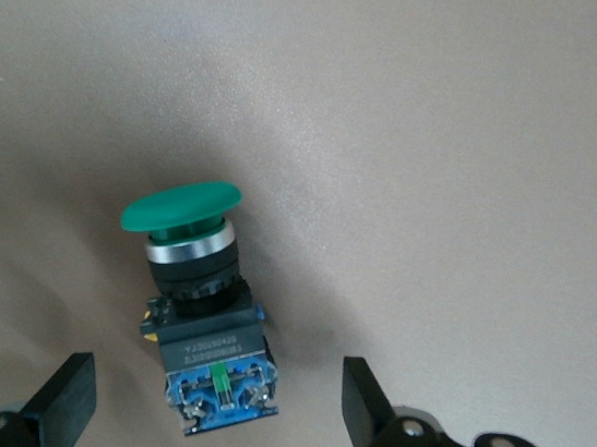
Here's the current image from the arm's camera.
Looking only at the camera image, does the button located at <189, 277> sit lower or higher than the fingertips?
Higher

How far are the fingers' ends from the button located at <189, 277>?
Approx. 5.4 cm

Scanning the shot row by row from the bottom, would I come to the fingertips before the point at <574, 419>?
No

